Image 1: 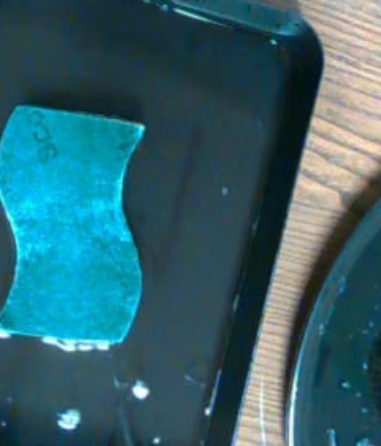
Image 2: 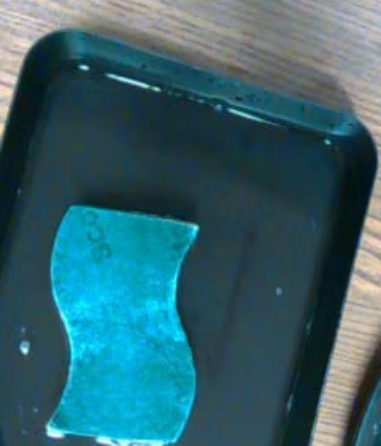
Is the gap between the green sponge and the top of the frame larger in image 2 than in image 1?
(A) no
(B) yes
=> B
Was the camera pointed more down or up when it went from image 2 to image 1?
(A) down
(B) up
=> A
